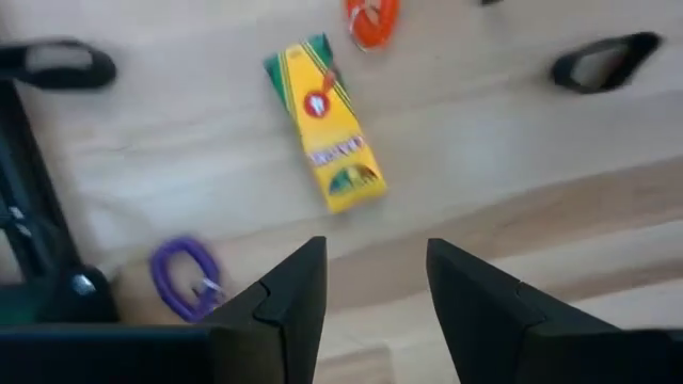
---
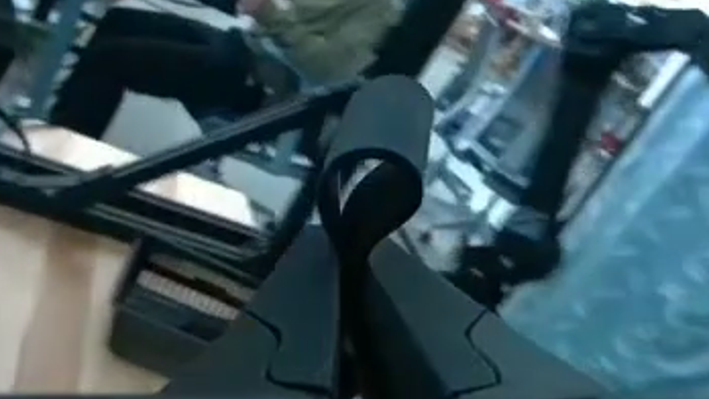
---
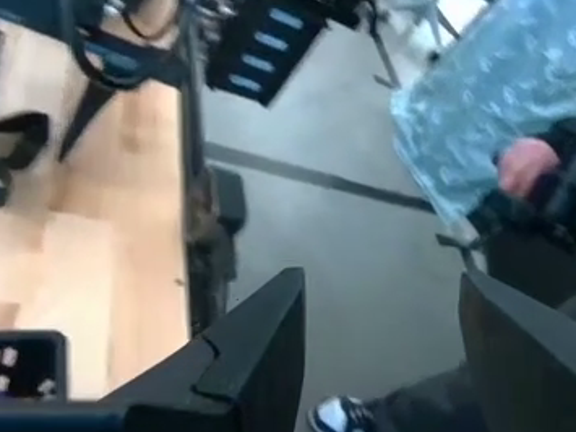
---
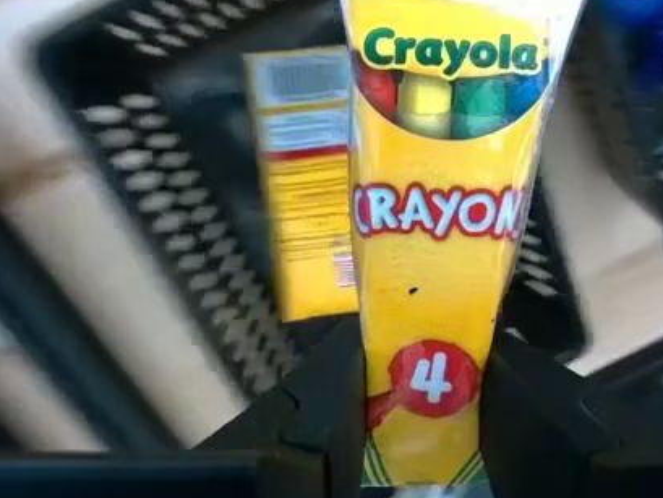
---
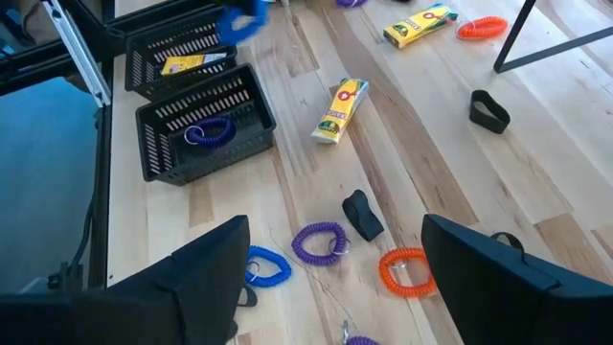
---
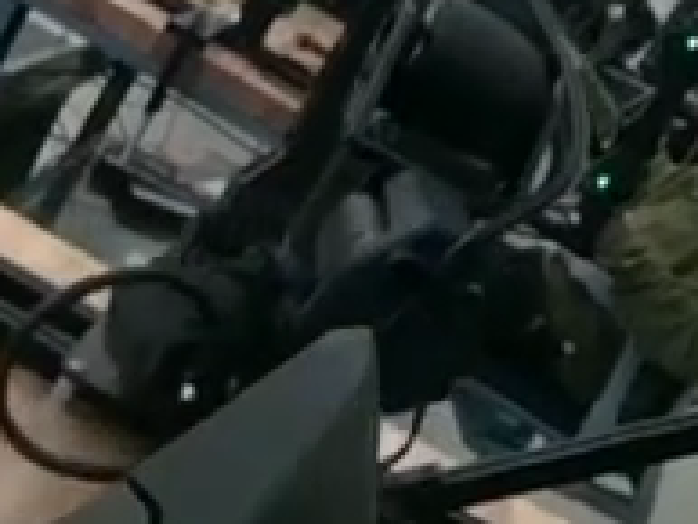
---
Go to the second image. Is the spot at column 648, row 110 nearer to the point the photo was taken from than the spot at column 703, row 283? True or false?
False.
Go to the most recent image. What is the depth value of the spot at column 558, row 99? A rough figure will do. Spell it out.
Forty-seven centimetres.
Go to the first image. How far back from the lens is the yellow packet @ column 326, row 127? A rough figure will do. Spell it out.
Twenty centimetres.
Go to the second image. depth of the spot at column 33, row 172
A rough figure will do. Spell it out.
Sixty centimetres.
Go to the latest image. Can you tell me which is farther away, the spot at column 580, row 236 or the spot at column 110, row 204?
The spot at column 110, row 204.
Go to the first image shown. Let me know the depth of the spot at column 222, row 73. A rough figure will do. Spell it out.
Twenty-one centimetres.
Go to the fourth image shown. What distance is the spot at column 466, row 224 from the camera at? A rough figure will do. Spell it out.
Eight centimetres.
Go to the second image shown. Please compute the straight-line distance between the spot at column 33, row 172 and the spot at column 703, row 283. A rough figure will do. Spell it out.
One hundred eighty-eight centimetres.
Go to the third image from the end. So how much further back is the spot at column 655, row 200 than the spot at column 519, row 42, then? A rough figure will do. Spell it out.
Ten centimetres.
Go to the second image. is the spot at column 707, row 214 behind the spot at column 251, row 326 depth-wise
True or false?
True.
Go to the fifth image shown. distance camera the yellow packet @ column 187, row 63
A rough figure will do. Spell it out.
Forty-six centimetres.
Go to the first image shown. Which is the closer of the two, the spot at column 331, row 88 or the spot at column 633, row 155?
The spot at column 331, row 88.
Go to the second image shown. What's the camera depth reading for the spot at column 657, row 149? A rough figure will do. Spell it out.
Two hundred seventeen centimetres.
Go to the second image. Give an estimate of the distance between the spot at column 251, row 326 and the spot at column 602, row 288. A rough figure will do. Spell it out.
Two hundred twenty-three centimetres.
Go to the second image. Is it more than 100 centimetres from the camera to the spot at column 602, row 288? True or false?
True.
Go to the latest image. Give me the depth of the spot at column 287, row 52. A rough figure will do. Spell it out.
One hundred eighty-two centimetres.
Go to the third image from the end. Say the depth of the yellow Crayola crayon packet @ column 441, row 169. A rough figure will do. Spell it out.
Seven centimetres.
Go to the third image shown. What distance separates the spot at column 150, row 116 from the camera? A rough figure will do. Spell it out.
Forty-seven centimetres.
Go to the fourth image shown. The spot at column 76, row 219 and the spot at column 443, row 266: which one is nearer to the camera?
The spot at column 443, row 266.
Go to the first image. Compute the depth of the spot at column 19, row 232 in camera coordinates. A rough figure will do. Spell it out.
Twenty centimetres.
